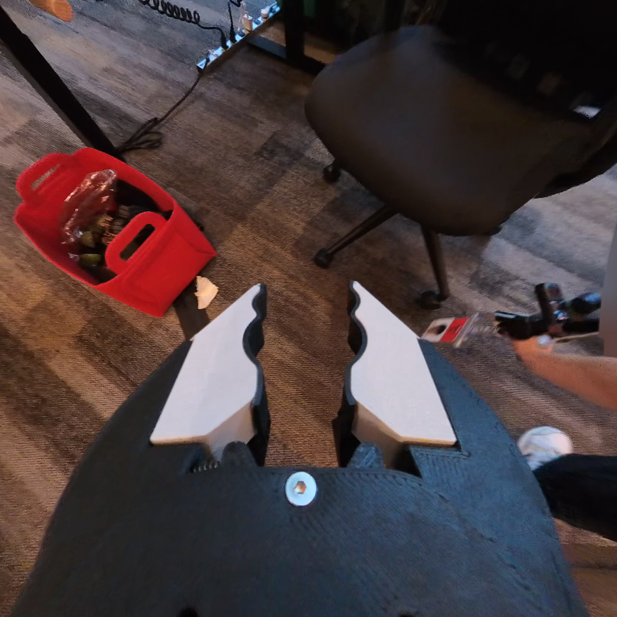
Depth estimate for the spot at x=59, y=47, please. 4.5 feet
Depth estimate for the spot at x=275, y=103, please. 4.0 feet
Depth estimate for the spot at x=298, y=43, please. 4.0 feet
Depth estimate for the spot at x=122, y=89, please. 4.2 feet
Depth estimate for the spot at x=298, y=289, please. 3.0 feet
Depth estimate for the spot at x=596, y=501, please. 1.5 feet
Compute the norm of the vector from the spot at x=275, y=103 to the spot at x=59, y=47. 4.1 feet
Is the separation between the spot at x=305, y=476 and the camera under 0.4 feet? Yes
